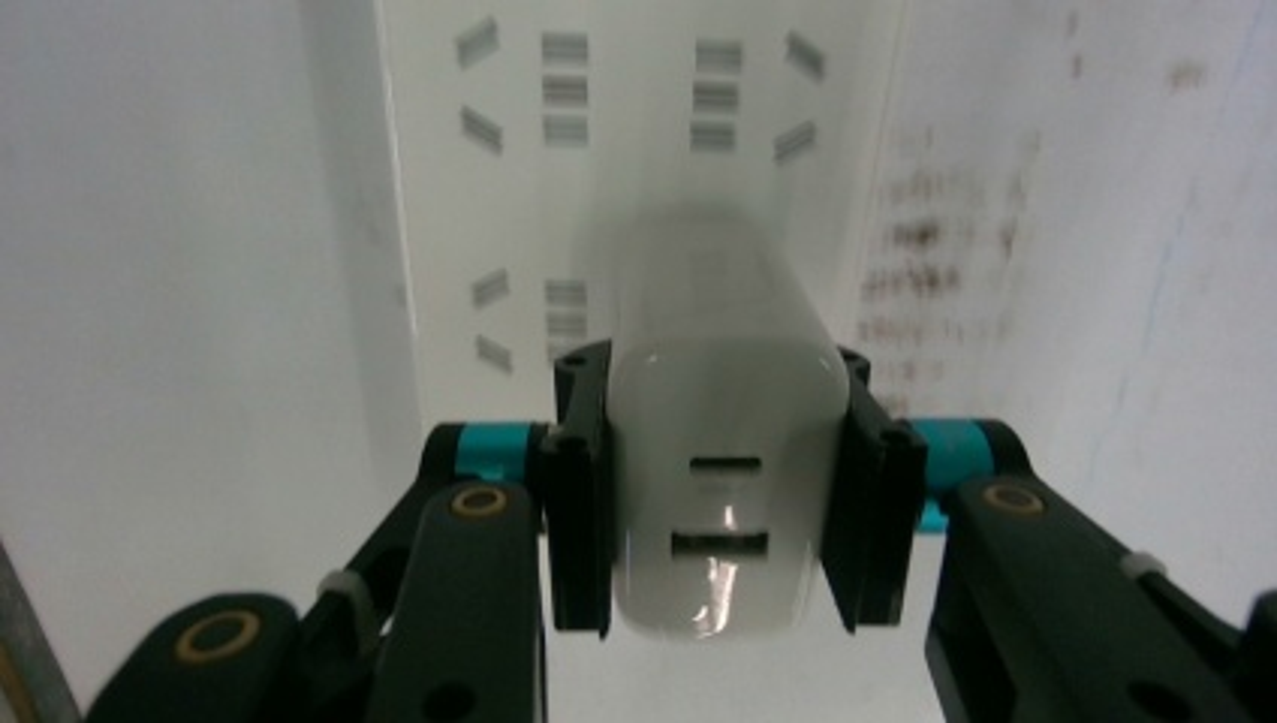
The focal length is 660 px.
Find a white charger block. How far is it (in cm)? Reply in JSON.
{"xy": [730, 372], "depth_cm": 7.9}
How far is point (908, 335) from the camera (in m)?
0.158
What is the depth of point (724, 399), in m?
0.080
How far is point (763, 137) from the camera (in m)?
0.112
